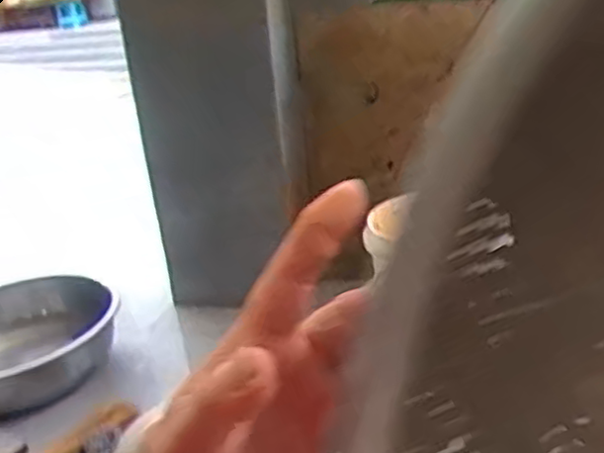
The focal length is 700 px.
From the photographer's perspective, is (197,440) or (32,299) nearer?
(197,440)

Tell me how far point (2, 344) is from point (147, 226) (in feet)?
1.447

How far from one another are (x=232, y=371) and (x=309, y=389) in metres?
0.057

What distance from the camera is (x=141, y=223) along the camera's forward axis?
1660mm

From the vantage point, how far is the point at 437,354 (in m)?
0.290

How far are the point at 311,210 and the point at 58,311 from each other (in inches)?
47.70

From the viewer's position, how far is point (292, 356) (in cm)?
27.9

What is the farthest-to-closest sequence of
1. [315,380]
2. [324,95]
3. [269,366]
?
[324,95] > [315,380] > [269,366]

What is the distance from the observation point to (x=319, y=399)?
28.6 cm

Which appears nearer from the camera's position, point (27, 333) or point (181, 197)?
point (27, 333)

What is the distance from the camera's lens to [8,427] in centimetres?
115.1

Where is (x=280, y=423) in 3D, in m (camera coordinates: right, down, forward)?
(-0.009, 0.081, 0.287)

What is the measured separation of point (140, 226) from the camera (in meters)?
1.671

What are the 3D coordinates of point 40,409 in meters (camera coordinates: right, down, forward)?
(-0.435, 0.304, 1.166)

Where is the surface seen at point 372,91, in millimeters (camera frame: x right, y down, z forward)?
(129, -248, 1285)

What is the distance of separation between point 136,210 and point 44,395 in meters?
0.572

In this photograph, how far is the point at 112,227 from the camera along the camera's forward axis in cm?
170.8

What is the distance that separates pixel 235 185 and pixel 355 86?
42.3 cm

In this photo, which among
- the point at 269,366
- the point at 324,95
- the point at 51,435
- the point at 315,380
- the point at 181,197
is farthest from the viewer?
the point at 181,197

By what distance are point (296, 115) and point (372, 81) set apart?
0.164 m

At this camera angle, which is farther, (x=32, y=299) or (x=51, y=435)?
(x=32, y=299)

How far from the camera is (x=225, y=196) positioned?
1.561 m

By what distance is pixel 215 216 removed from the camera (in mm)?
1626
